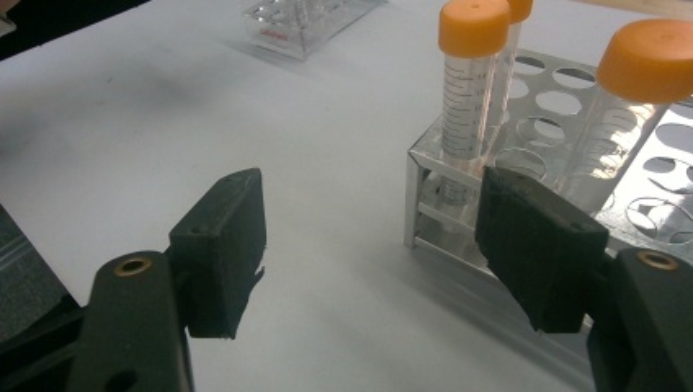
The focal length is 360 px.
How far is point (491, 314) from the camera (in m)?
0.176
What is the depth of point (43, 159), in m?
0.284
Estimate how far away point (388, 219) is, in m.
0.218
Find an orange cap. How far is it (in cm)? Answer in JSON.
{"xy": [474, 20], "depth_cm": 10.2}
